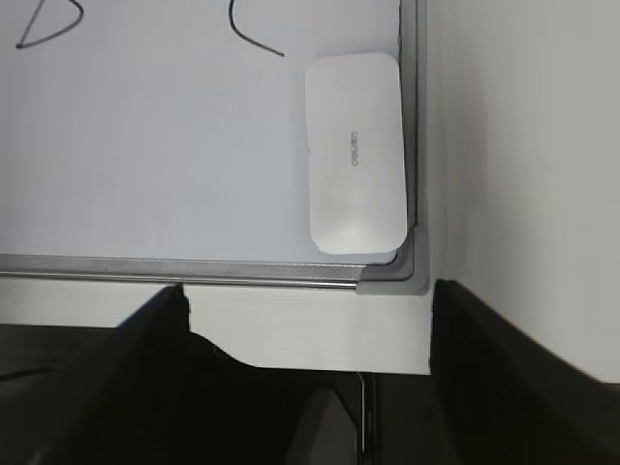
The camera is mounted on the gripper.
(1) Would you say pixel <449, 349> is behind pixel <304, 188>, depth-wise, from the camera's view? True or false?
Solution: False
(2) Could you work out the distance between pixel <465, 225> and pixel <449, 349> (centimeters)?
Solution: 22.7
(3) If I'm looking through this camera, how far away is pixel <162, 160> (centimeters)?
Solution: 35.3
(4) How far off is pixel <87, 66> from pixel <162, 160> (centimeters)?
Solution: 9.8
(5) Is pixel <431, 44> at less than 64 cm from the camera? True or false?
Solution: True
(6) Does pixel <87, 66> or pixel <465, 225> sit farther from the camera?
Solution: pixel <87, 66>
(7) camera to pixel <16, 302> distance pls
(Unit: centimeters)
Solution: 36.9
